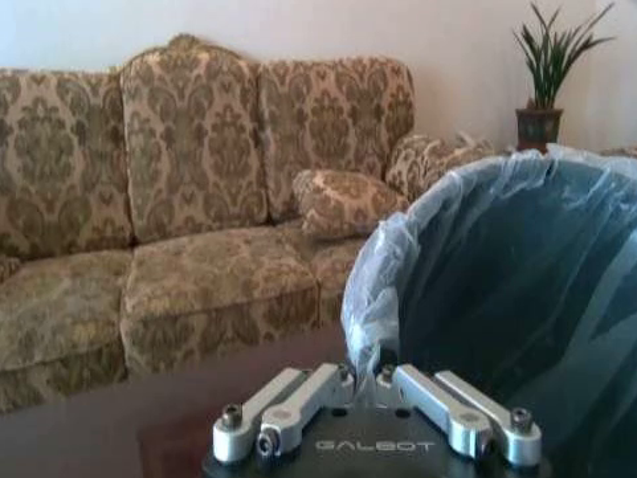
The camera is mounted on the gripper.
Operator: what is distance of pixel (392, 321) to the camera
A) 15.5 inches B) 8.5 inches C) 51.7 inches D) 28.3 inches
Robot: B
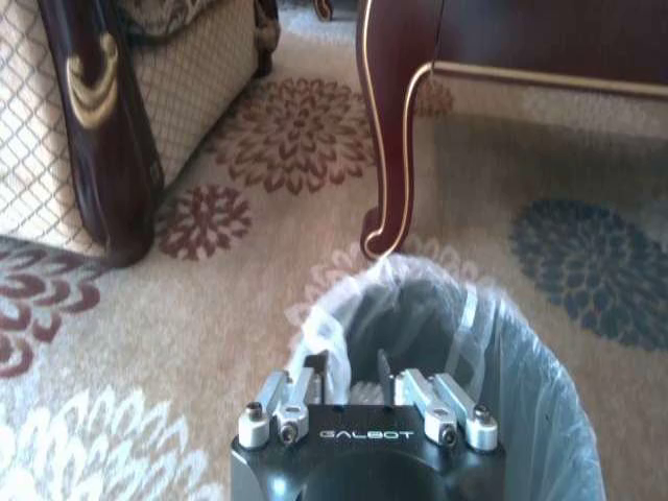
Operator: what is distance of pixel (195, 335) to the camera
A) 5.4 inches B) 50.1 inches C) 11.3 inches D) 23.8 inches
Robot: D
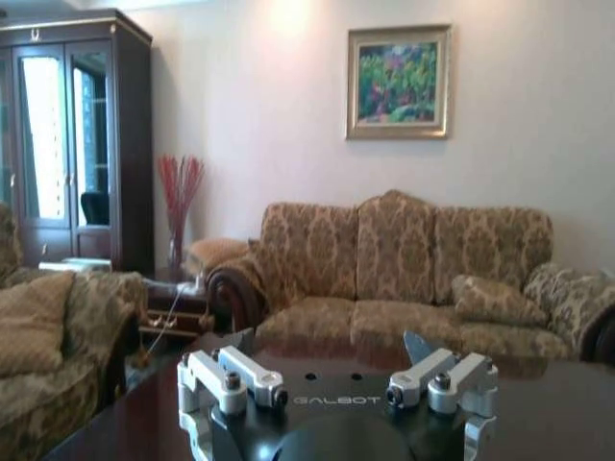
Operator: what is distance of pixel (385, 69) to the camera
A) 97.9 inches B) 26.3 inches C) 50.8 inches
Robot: A
